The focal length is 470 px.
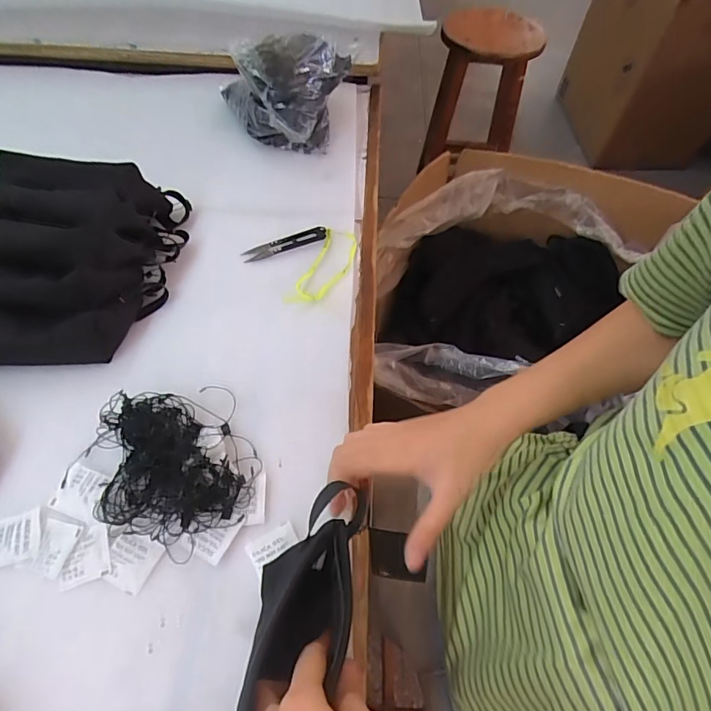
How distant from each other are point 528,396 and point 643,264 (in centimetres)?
12.7

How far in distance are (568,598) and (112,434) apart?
371mm

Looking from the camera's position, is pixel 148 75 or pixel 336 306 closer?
pixel 336 306

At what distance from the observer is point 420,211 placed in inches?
33.32

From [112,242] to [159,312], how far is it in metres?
0.082

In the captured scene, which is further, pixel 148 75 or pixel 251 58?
pixel 148 75

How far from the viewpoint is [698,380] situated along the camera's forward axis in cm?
23.4

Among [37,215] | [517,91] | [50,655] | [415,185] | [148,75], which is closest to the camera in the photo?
[50,655]

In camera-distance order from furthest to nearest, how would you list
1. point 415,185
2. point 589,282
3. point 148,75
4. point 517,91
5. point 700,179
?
point 700,179
point 517,91
point 589,282
point 415,185
point 148,75

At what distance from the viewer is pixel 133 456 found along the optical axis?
15.68 inches

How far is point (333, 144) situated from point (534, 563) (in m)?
0.578

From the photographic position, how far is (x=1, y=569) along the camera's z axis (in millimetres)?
360

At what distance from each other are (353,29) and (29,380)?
0.717 m

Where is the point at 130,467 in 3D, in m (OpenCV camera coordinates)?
(-0.190, 0.094, 0.395)

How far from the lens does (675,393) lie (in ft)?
0.805

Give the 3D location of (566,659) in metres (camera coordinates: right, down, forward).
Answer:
(0.125, 0.180, 0.286)

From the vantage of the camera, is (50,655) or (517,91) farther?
(517,91)

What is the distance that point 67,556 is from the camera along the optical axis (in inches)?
14.35

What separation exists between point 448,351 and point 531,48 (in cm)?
104.2

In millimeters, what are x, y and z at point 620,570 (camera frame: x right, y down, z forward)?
(146, 118, 266)

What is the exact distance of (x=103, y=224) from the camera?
1.512 ft

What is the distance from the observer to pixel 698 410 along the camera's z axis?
231mm

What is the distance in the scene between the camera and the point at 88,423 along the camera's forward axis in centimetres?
43.2
